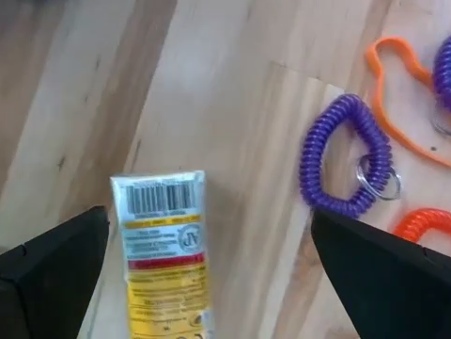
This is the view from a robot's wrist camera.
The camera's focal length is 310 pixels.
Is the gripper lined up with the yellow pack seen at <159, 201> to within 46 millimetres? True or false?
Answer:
True.
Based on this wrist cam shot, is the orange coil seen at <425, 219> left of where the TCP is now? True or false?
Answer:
False.
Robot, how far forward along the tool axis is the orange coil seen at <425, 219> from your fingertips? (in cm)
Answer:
3.1
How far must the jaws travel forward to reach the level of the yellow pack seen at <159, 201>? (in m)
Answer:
0.007
